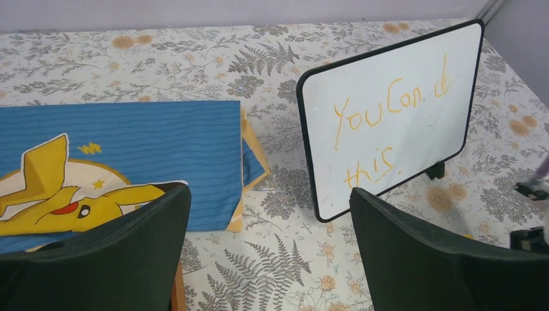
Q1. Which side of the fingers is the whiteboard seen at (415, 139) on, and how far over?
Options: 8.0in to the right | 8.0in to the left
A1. 8.0in to the right

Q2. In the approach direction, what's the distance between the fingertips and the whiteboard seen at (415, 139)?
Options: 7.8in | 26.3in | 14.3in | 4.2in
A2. 7.8in

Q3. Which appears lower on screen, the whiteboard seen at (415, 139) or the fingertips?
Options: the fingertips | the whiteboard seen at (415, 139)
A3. the fingertips

